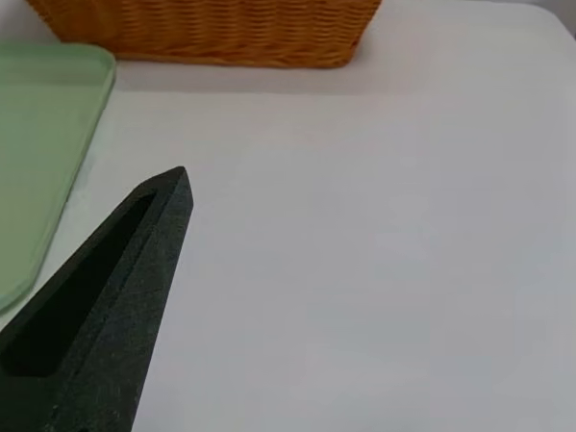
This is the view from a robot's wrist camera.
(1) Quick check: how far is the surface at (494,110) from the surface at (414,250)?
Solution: Roughly 7.0 inches in a straight line.
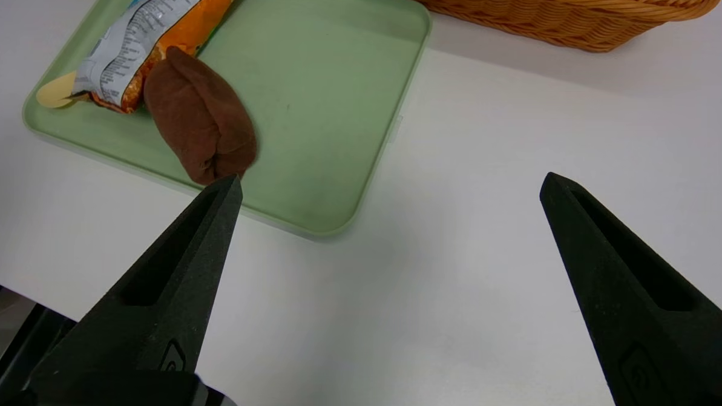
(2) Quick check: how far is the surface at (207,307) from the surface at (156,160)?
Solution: Roughly 13.3 inches in a straight line.
